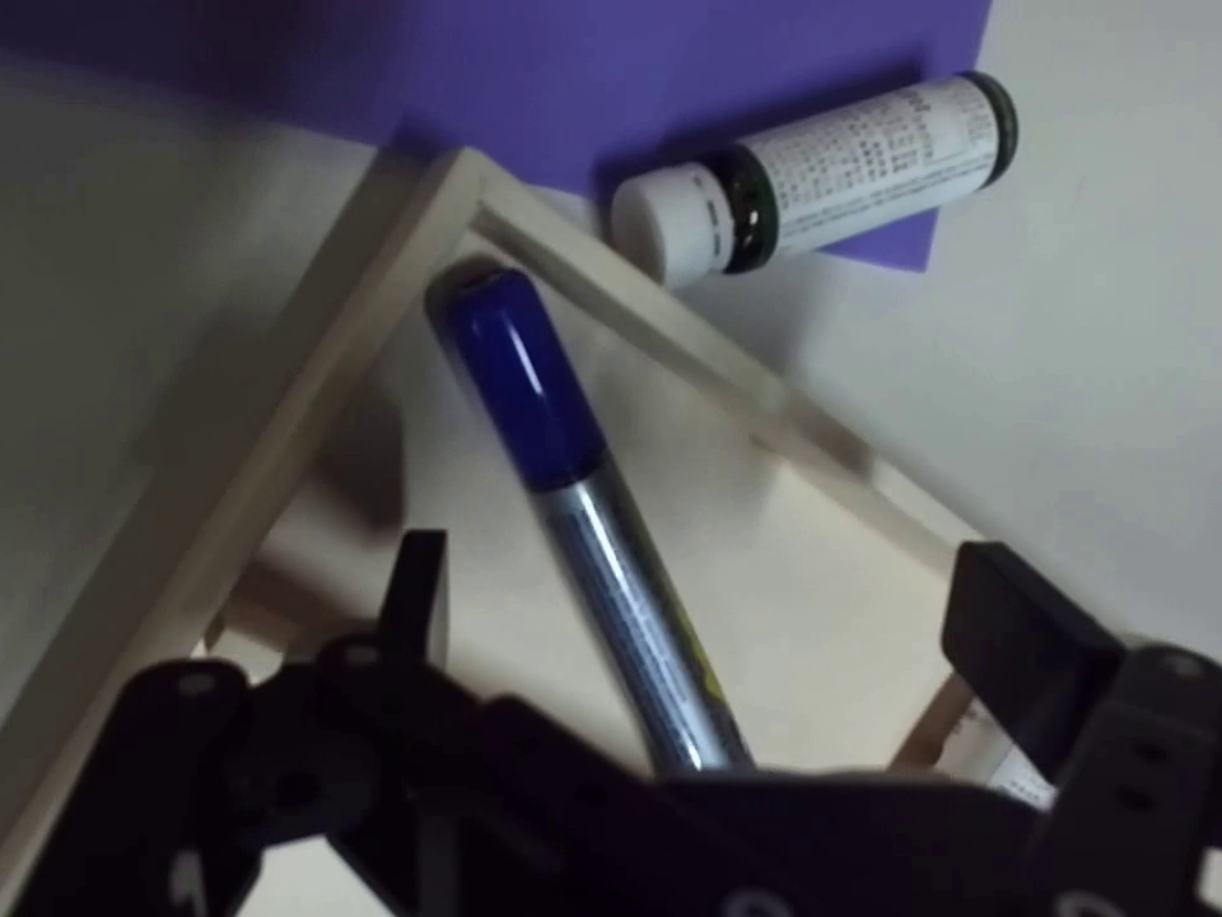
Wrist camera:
The longest measurement of the white-labelled bottle is around 8.1 cm.
The camera sees the shallow light-wood tray at a depth of 17.4 cm.
To grasp the white-labelled bottle, the gripper must open about 2.3 cm.
